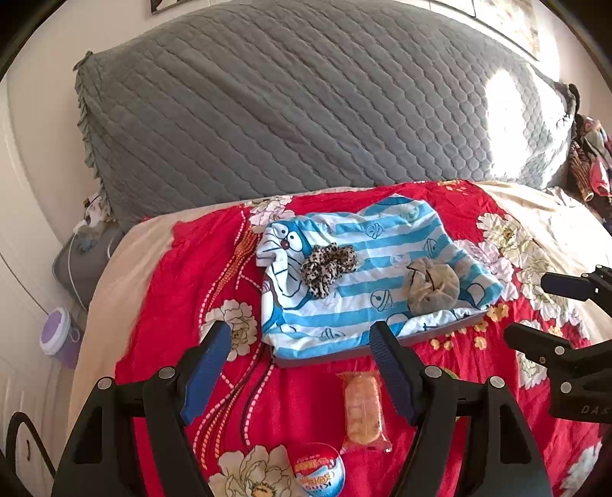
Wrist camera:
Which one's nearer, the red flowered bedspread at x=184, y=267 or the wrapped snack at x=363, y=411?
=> the wrapped snack
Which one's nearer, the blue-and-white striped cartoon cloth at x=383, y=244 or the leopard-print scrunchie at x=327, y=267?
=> the leopard-print scrunchie
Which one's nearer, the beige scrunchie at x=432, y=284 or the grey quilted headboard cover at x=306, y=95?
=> the beige scrunchie
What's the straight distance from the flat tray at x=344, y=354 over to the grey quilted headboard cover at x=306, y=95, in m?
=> 0.552 m
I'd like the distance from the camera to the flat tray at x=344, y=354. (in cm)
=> 27.2 cm
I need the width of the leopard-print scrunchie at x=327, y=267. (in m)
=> 0.061 m
